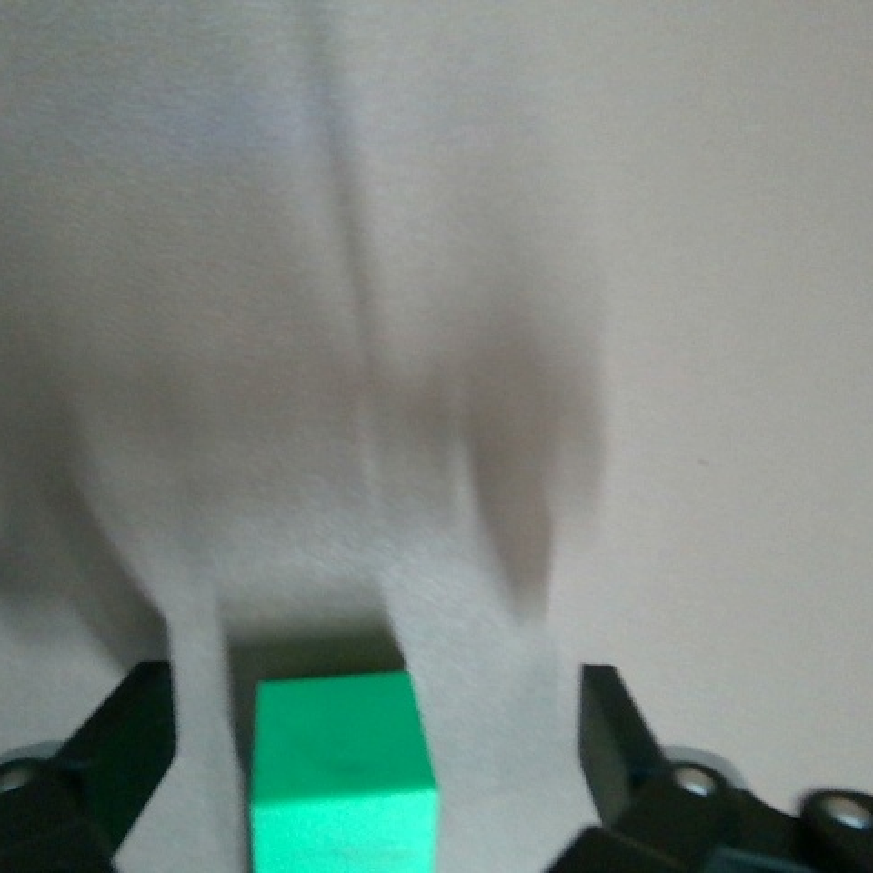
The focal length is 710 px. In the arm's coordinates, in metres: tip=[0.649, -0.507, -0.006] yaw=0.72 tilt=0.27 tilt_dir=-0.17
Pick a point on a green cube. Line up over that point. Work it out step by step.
Green cube: at (341, 772)
Where the gripper would land: (379, 710)
Error right in the image ≈ -0.011 m
Error up in the image ≈ 0.009 m (as if seen from straight overhead; perspective puts the point's pixel below the landing spot)
Image right, in the arm's axes = (cos(yaw), sin(yaw)) = (cos(0.72), sin(0.72)) = (0.752, 0.659)
Image up, in the arm's axes = (-sin(yaw), cos(yaw)) = (-0.659, 0.752)
Move = error right × image right + error up × image up = -0.011 × (0.752, 0.659) + 0.009 × (-0.659, 0.752) = (-0.014, 0.000) m
New position = tip + move = (0.649, -0.507) + (-0.014, 0.000) = (0.635, -0.507) m
Length of the move = √((-0.014)² + 0.000²) = 0.014 m
Already lined up (within 0.02 m)? 0.014 < 0.02, so yes
